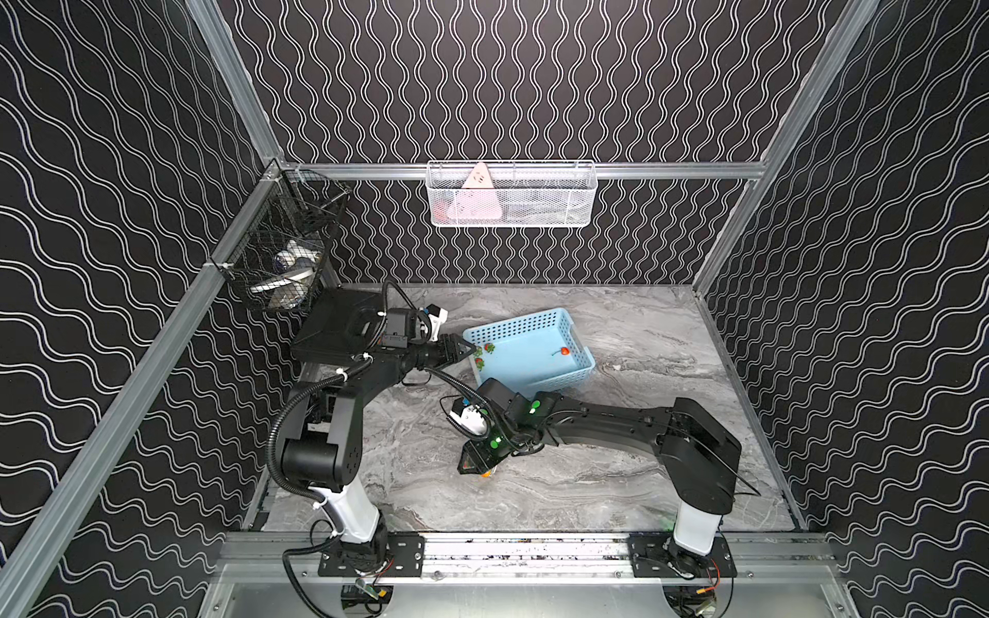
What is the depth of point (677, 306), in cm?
118.2
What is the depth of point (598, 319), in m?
1.145
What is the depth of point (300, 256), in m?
0.909
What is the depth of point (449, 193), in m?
0.866
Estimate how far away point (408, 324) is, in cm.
77.8
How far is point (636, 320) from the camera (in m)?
1.147
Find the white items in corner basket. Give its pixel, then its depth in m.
(296, 264), 0.884 m
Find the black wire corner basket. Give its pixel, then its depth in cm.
(286, 230), 102.5 cm
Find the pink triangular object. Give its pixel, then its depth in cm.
(477, 199), 87.4 cm
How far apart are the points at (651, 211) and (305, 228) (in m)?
0.909
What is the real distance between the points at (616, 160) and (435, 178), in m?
0.451
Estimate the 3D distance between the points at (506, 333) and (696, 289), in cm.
66.0
